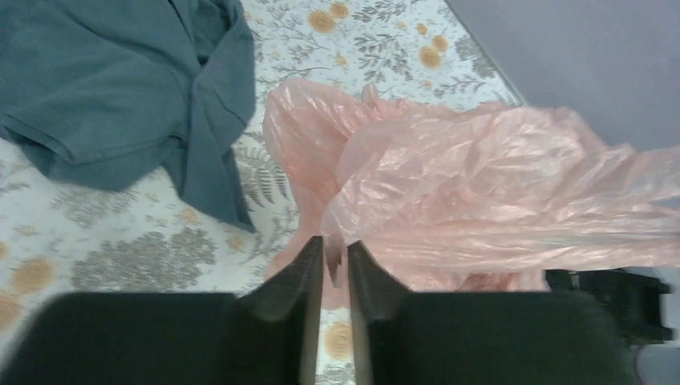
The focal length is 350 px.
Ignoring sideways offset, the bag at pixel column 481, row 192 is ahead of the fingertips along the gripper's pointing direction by 33 millimetres.
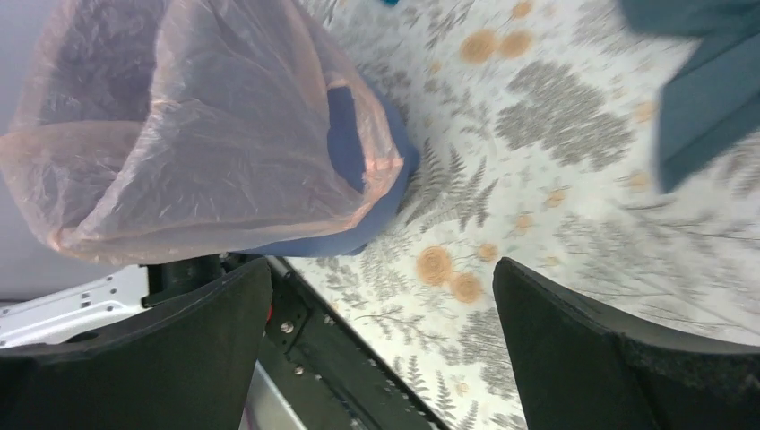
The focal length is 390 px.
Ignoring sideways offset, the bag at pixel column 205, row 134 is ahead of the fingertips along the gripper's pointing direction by 90 millimetres.
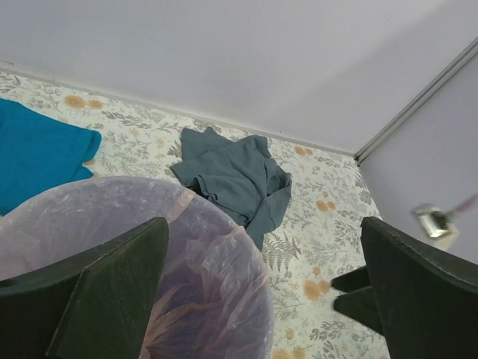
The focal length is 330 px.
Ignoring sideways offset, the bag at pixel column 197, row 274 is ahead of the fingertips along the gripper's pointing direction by 72 millimetres.
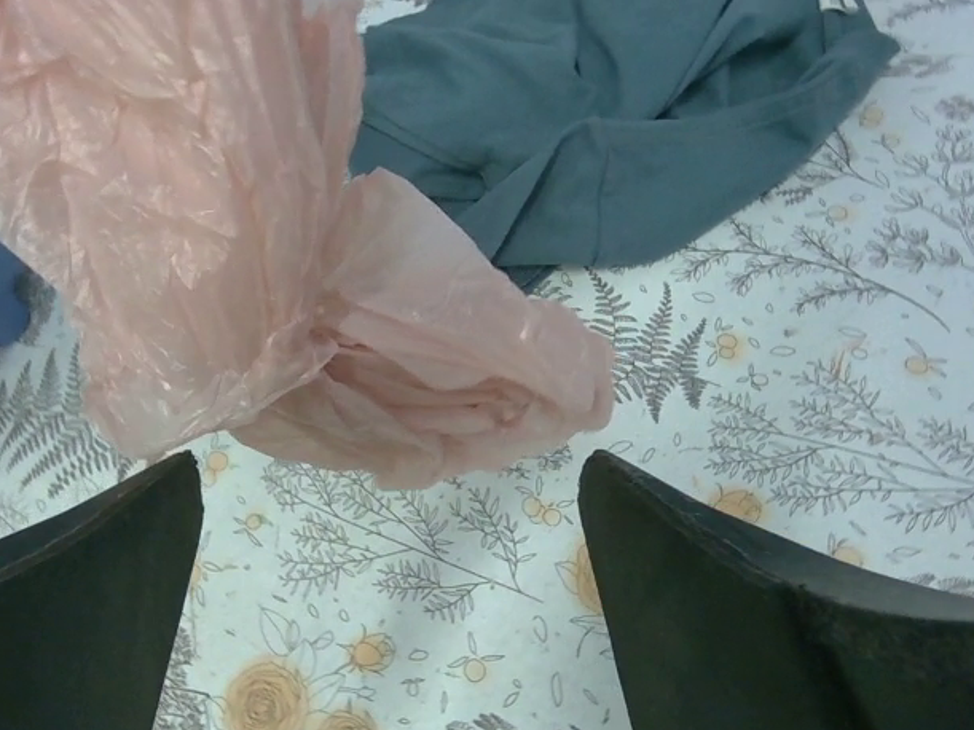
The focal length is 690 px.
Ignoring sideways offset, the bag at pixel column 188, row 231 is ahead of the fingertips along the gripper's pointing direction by 15 millimetres.
